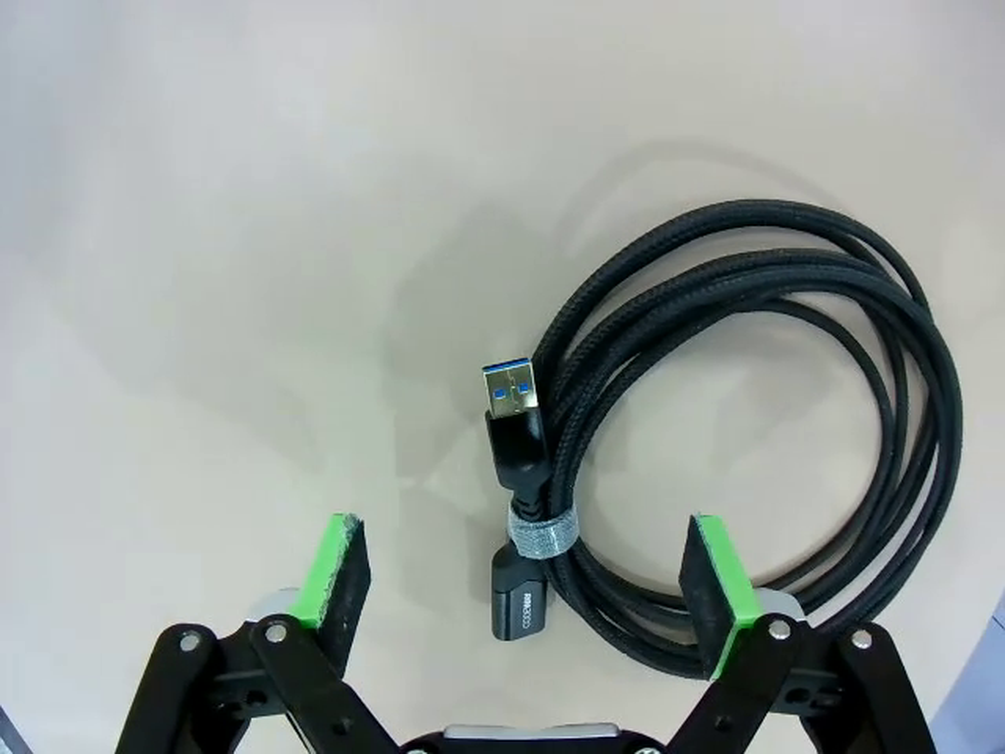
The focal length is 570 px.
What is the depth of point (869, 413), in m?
0.159
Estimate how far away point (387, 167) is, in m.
0.137
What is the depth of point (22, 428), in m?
0.161
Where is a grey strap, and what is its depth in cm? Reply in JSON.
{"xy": [539, 541], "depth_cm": 14.9}
